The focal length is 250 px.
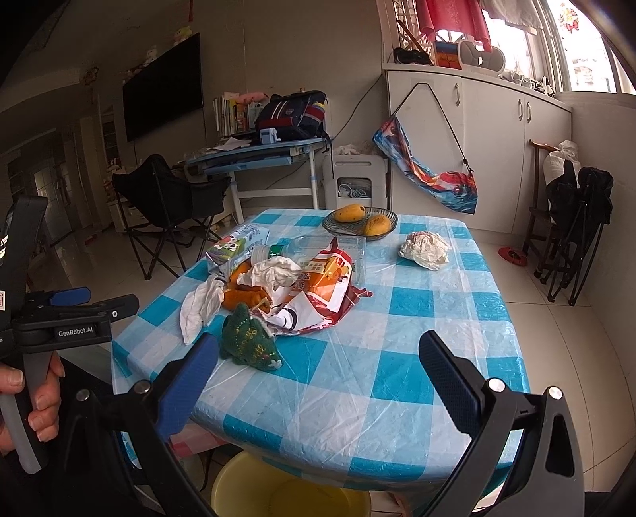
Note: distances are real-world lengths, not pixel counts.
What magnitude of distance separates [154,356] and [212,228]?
1530mm

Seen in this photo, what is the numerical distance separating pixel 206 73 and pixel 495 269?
92.46 inches

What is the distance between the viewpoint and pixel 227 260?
322 millimetres

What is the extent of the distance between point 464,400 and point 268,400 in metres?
0.169

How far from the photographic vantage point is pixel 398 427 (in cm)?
15.2

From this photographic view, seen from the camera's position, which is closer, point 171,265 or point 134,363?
point 134,363

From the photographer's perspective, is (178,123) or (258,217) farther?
(178,123)

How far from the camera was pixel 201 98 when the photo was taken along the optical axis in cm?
139.4

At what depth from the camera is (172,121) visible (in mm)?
1604

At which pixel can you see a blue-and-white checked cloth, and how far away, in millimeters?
(398, 318), 261 millimeters

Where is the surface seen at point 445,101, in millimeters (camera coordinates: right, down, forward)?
(649, -839, 902)

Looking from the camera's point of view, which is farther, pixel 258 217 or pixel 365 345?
pixel 258 217

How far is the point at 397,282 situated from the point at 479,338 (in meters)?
0.138

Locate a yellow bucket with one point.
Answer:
[278, 493]

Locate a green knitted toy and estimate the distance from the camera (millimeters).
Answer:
(249,338), 210 millimeters

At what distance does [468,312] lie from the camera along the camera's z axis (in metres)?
0.248

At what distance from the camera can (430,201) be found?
121.7cm

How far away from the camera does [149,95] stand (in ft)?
4.685

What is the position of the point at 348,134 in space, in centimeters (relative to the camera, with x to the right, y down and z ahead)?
(18.9, -82.5, 136.4)

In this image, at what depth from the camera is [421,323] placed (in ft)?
0.813
